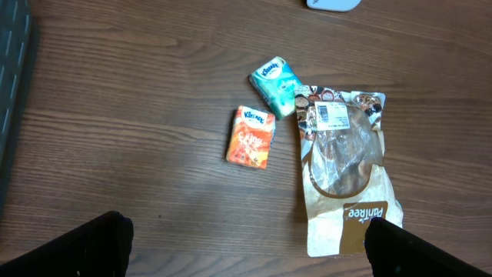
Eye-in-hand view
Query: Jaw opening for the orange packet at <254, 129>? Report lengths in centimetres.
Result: I'd say 5.1 cm.
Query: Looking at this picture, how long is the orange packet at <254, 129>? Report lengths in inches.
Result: I make the orange packet at <254, 129> about 2.8 in.
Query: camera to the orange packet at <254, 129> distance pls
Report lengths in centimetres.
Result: 31.9 cm or so.
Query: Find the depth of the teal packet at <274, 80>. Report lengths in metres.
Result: The teal packet at <274, 80> sits about 0.338 m away.
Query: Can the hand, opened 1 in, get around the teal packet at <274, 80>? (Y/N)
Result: N
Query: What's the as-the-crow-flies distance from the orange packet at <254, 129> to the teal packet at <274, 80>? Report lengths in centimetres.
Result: It comes to 7.5 cm.
